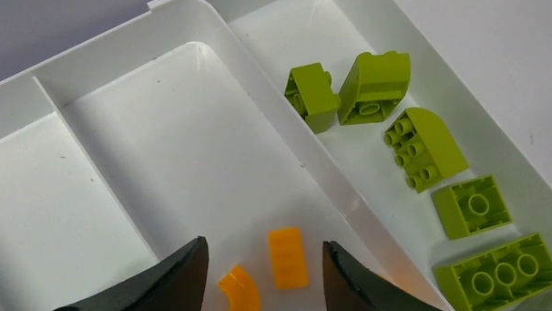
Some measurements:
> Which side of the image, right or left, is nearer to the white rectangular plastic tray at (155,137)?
left
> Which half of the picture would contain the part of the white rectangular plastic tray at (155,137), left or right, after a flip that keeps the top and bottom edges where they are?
right
